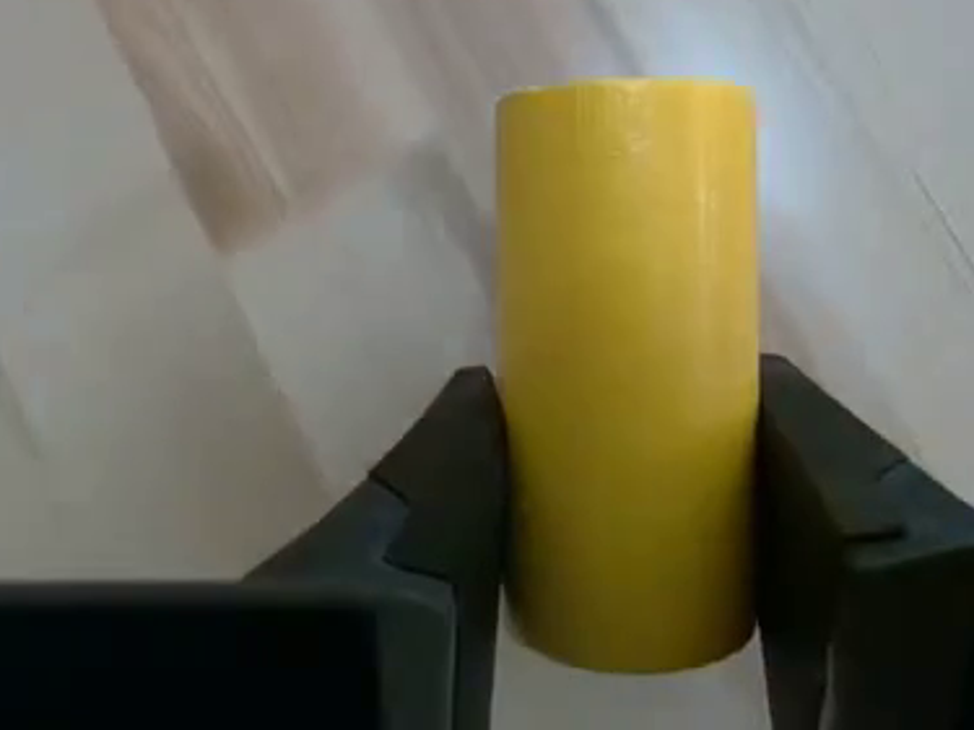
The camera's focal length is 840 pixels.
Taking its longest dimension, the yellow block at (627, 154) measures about 5.9 centimeters.
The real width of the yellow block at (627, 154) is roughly 2.7 centimeters.
